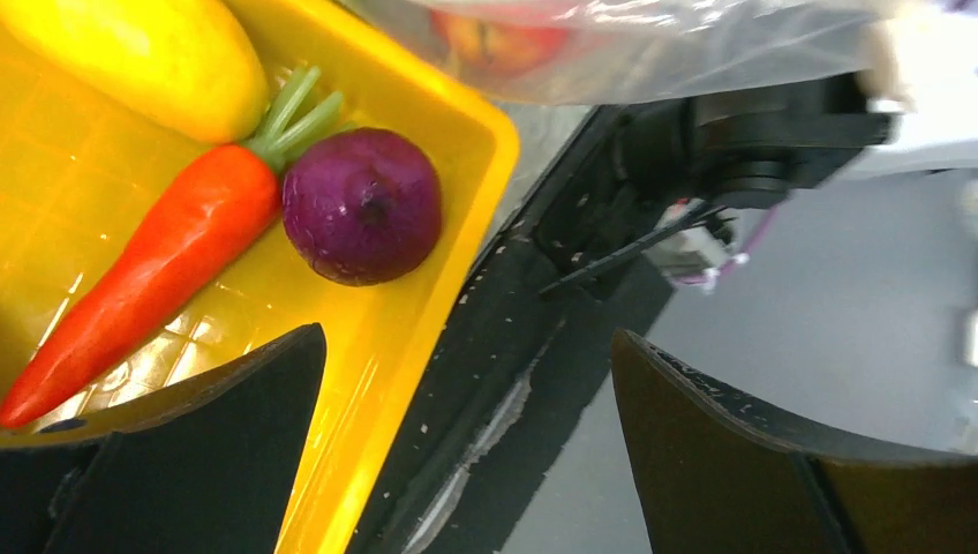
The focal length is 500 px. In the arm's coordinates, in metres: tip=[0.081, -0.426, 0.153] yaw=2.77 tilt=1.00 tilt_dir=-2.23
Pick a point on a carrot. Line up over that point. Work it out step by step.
Carrot: pixel (212, 214)
Spot straight below the gripper: (388, 325)
Error right in the image ≈ -0.079 m
Error up in the image ≈ 0.049 m
Image right, in the arm's axes = (cos(yaw), sin(yaw)) = (cos(2.77), sin(2.77)) = (-0.932, 0.363)
Image up, in the arm's axes = (-sin(yaw), cos(yaw)) = (-0.363, -0.932)
Move = error right × image right + error up × image up = -0.079 × (-0.932, 0.363) + 0.049 × (-0.363, -0.932) = (0.056, -0.074) m
New position = tip + move = (0.081, -0.426) + (0.056, -0.074) = (0.137, -0.500) m
Distance to move = √(0.056² + (-0.074)²) = 0.093 m
Lined up before moving (within 0.02 m)? 0.093 ≥ 0.02, so no
